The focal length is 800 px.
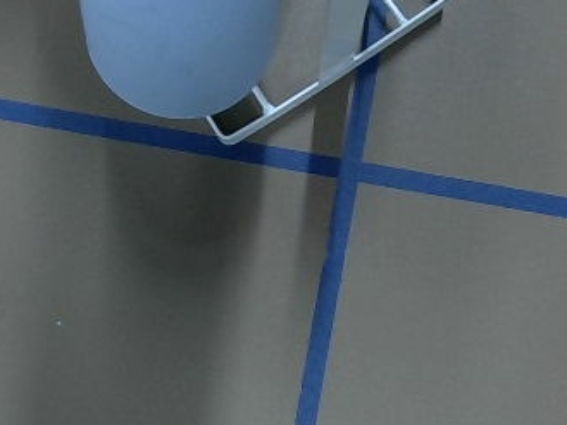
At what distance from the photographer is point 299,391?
14.87 inches

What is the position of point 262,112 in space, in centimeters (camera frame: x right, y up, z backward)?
(-1.0, 4.9, -39.1)

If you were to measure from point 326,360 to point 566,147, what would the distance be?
15.7cm

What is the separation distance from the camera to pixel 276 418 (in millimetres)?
376

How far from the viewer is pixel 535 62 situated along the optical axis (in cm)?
39.4

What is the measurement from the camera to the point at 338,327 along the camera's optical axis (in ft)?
1.250

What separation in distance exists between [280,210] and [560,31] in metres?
0.166

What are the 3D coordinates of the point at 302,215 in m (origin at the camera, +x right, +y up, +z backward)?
(0.009, -0.002, -0.387)

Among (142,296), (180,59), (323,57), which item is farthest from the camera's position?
(142,296)

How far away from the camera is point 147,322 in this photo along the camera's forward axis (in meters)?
0.382

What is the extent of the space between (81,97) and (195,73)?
126 mm

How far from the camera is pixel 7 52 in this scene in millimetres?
399

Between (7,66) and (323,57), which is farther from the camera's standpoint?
(7,66)

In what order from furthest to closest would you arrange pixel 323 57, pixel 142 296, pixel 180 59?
pixel 142 296 → pixel 323 57 → pixel 180 59

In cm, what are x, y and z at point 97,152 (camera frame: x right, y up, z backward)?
(-9.1, 2.9, -39.2)

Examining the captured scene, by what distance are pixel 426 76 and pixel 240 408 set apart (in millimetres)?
186

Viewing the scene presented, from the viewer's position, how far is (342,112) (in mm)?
393

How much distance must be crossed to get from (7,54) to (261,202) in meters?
0.146

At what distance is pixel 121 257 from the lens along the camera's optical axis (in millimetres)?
386

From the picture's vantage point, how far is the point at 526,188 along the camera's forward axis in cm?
38.7

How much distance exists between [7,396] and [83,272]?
6.9 cm

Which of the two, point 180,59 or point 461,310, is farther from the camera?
point 461,310
